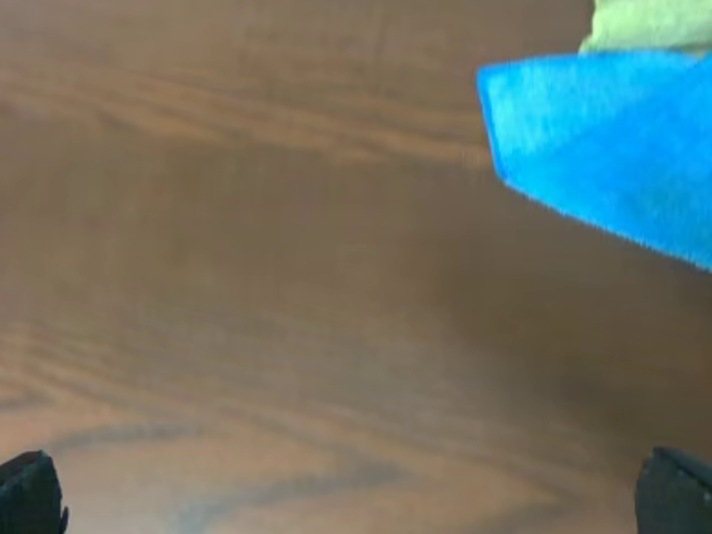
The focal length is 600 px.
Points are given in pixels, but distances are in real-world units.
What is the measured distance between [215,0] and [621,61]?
0.284 metres

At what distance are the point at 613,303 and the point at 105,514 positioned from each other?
286 mm

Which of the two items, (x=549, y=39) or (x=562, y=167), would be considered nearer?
(x=562, y=167)

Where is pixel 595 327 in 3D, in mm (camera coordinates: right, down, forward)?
(127, 32, 319)

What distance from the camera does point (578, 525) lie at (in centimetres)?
27.9

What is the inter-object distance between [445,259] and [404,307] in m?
0.037

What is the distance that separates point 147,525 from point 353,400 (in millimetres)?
119

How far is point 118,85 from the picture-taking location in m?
0.409

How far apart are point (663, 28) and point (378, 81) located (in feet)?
0.565

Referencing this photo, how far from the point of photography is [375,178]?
14.39 inches

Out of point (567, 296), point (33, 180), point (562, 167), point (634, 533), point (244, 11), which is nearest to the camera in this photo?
point (634, 533)

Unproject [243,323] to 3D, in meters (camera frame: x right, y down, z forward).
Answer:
(-0.063, 0.032, 0.330)

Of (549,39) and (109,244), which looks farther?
(549,39)

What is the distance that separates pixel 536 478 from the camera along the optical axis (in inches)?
11.37

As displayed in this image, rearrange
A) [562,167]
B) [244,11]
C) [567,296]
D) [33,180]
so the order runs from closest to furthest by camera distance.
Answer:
[567,296], [562,167], [33,180], [244,11]

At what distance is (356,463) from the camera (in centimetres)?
29.6

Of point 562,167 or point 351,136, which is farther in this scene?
point 351,136

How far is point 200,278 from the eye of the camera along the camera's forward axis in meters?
0.343

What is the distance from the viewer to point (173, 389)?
0.317m

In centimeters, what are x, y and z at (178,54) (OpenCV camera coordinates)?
(-12.5, -15.0, 41.8)

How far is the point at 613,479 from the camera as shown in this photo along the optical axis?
0.287 metres

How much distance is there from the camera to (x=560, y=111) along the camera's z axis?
36.9 cm

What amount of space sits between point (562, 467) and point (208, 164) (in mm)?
268
